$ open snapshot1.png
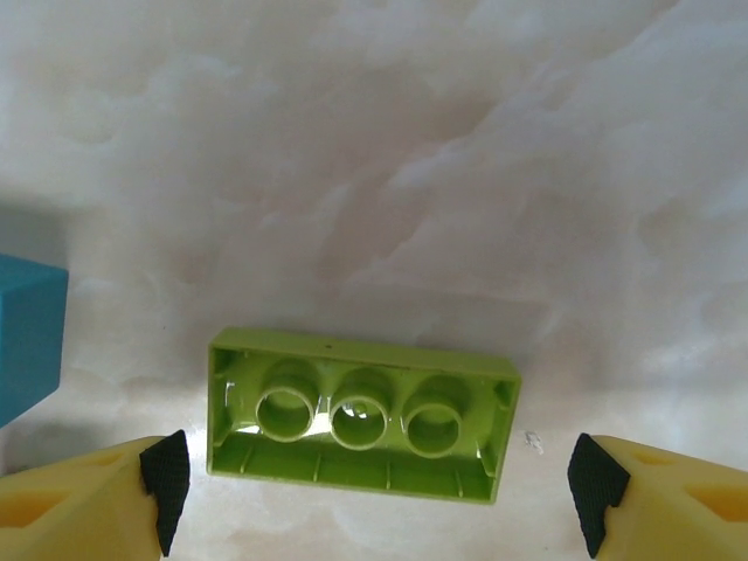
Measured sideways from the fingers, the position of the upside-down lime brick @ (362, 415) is 0.3 cm to the left.
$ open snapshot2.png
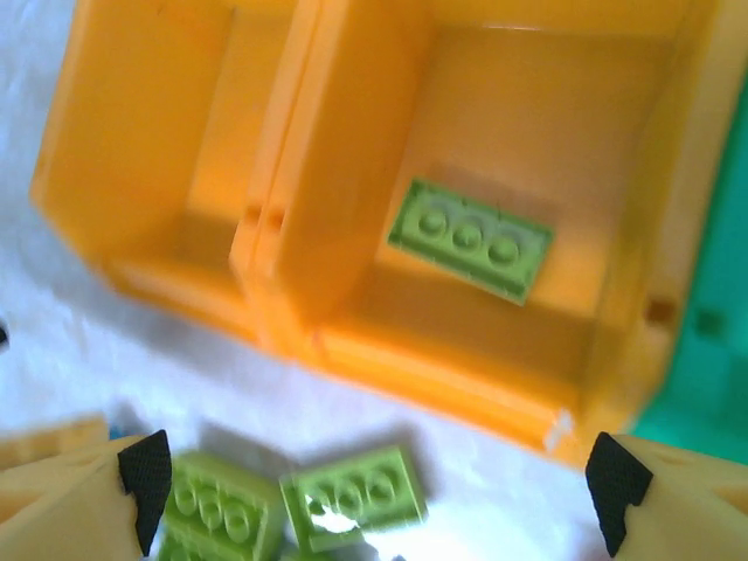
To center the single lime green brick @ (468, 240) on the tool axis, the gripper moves 4.0 cm to the right and 0.5 cm up.
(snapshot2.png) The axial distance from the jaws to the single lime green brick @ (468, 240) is 11.5 cm.
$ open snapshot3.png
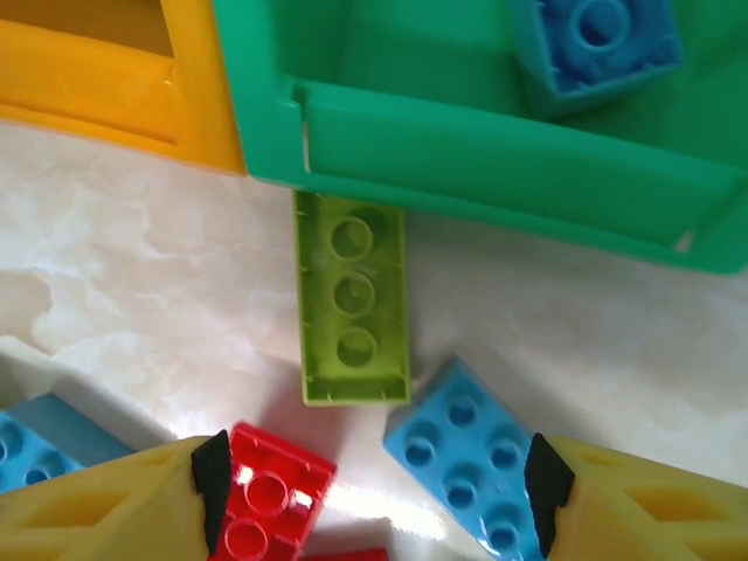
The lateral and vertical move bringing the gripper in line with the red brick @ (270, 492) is 3.0 cm to the left and 3.9 cm down.
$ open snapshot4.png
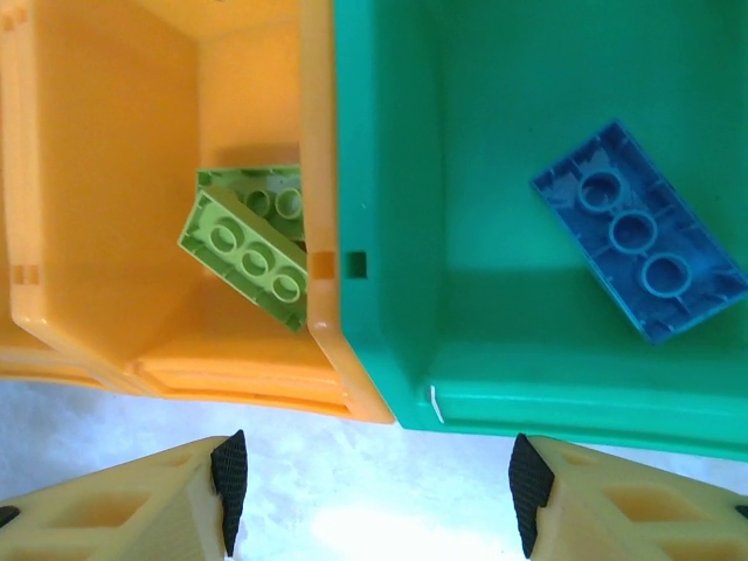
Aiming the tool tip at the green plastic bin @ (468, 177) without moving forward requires 3.6 cm to the right and 3.3 cm up.
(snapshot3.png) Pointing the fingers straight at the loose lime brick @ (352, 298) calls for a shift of 0.7 cm to the left and 0.9 cm up.
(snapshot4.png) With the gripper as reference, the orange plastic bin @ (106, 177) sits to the left.
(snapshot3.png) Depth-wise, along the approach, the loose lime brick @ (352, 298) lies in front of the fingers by 5.4 cm.
